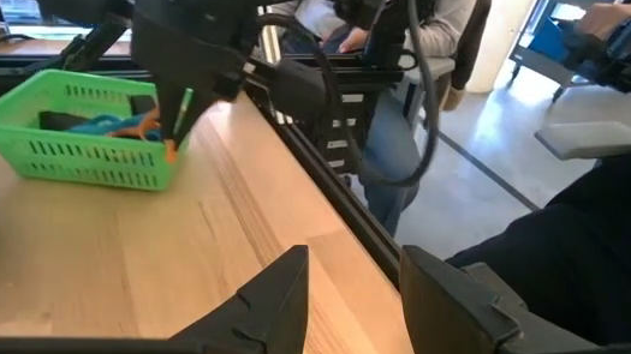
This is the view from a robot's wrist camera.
1. Which one is closer to the lens, the table at column 254, row 216 or the surface at column 135, row 240, in this image?
surface at column 135, row 240
2. How far does the green basket at column 72, row 138 sit from the table at column 254, row 216? Give it in m.
0.156
3. From the camera, how far is the green basket at column 72, row 138? Give it in m.
0.303
